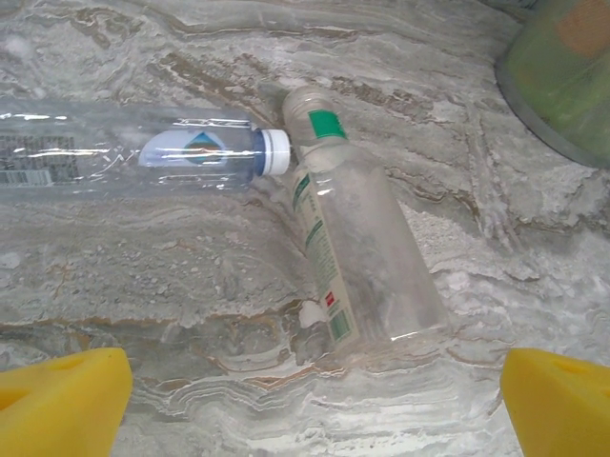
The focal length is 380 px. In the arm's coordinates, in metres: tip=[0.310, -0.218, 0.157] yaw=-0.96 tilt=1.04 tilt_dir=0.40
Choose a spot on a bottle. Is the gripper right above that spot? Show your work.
Bottle: pixel (64, 149)
Going straight down, the gripper lands at: (229, 417)
Error right in the image ~ -0.107 m
Error up in the image ~ 0.117 m
Image right, in the arm's axes = (cos(yaw), sin(yaw)) = (cos(-0.96), sin(-0.96)) = (0.574, -0.819)
Image up, in the arm's axes = (-sin(yaw), cos(yaw)) = (0.819, 0.574)
Move = error right * image right + error up * image up = -0.107 * (0.574, -0.819) + 0.117 * (0.819, 0.574) = (0.034, 0.155) m
Goal = tip + move = (0.310, -0.218) + (0.034, 0.155) = (0.344, -0.063) m
Length of the move = sqrt(0.034**2 + 0.155**2) = 0.159 m
Lined up (within 0.02 m)? 0.159 >= 0.02, so no
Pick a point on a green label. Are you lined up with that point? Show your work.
Green label: pixel (325, 121)
Going straight down, the gripper lands at: (229, 417)
Error right in the image ~ 0.039 m
Error up in the image ~ 0.190 m
Image right, in the arm's axes = (cos(yaw), sin(yaw)) = (cos(-0.96), sin(-0.96)) = (0.574, -0.819)
Image up, in the arm's axes = (-sin(yaw), cos(yaw)) = (0.819, 0.574)
Move = error right * image right + error up * image up = 0.039 * (0.574, -0.819) + 0.190 * (0.819, 0.574) = (0.178, 0.077) m
Goal = tip + move = (0.310, -0.218) + (0.178, 0.077) = (0.488, -0.141) m
Length of the move = sqrt(0.178**2 + 0.077**2) = 0.194 m
Lined up (within 0.02 m)? 0.194 >= 0.02, so no
